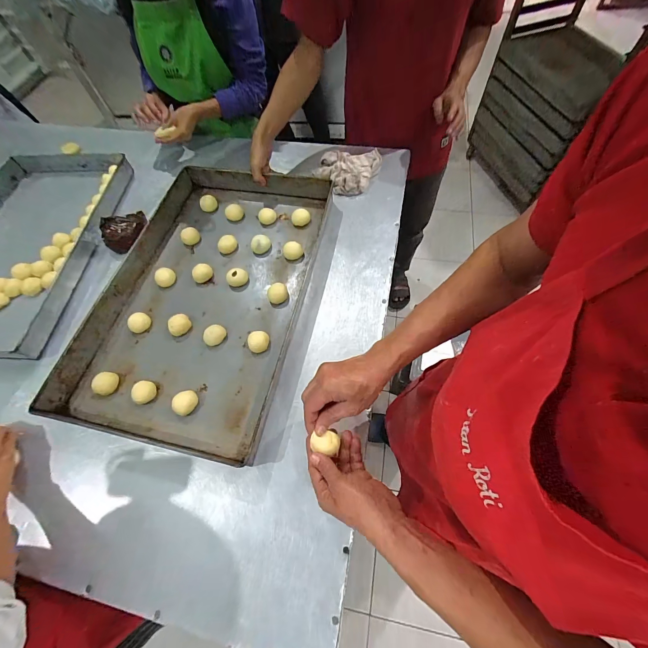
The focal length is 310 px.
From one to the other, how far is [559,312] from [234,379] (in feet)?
1.732

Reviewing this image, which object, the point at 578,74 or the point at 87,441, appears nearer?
the point at 87,441

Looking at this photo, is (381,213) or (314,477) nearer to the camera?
(314,477)

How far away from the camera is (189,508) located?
50.7cm

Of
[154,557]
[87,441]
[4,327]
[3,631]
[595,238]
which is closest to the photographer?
[595,238]

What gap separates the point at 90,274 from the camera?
0.755 metres

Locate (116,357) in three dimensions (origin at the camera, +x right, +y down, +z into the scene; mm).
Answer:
(-431, 69, 639)

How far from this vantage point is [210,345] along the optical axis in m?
0.630

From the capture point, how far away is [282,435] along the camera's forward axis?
551 millimetres

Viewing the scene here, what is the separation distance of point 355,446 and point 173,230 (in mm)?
692

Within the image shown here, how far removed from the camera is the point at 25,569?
48.8 centimetres

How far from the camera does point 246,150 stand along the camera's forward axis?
996mm

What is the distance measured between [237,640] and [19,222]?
3.700ft

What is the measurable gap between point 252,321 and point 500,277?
1.511ft

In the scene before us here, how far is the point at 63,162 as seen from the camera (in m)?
0.903

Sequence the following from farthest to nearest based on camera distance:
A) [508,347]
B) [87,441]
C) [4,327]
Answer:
1. [4,327]
2. [87,441]
3. [508,347]

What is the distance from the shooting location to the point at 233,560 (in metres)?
0.473

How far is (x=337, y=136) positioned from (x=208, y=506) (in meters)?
2.332

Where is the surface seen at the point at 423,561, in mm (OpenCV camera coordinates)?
(108, 257, 332)

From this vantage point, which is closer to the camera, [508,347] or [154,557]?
[508,347]

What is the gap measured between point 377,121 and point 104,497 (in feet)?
3.372

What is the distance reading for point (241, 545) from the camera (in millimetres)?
479

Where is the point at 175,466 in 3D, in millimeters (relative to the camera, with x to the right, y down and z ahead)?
(-256, 246, 531)
